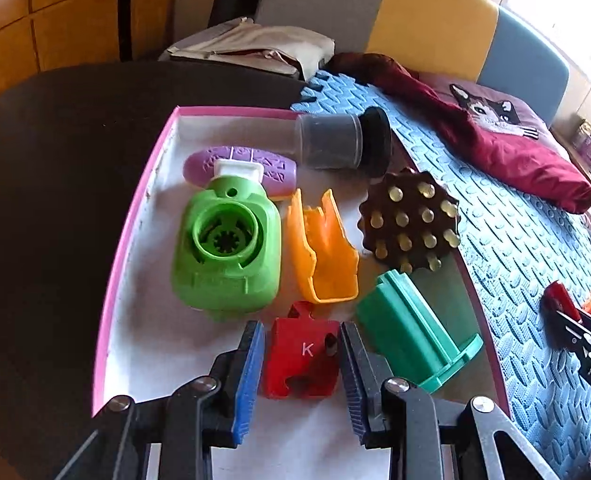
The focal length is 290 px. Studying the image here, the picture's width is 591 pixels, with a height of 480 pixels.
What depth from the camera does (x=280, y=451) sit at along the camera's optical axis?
105 millimetres

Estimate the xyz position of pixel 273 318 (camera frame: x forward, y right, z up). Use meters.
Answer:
(0.144, -0.011, -0.040)

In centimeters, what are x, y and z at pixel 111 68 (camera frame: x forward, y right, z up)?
(36.4, -32.1, 30.4)

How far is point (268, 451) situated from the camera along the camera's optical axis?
104 mm

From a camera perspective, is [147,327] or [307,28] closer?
[147,327]

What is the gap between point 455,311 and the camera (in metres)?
0.150

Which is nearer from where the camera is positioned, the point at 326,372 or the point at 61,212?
the point at 326,372

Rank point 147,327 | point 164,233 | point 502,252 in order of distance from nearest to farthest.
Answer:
point 147,327, point 164,233, point 502,252

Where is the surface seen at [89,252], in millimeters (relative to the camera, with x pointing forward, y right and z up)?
(161, -141, -7)

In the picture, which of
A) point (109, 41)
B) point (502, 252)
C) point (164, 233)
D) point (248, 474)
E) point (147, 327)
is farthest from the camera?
point (109, 41)

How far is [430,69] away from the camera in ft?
2.402

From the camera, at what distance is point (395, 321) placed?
12.1 centimetres

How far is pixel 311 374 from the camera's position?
0.381 feet

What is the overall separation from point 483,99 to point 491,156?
20.86 inches

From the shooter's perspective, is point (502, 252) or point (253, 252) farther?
point (502, 252)

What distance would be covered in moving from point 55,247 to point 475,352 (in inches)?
10.62

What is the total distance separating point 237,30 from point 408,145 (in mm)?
592

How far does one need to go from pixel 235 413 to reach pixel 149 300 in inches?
3.66

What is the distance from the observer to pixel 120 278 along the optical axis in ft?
0.383

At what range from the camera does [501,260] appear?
0.701 ft

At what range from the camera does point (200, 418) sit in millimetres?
62

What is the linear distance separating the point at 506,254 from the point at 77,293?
1.140 ft

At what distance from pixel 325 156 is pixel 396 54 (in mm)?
805
